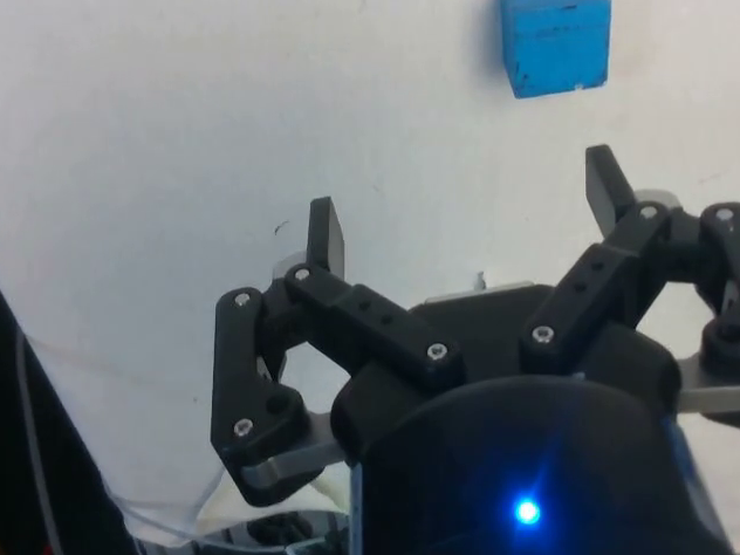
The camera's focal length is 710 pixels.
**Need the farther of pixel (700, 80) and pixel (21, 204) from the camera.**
pixel (21, 204)

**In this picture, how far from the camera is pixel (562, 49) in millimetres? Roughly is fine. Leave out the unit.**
378

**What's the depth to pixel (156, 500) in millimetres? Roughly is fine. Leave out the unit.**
747

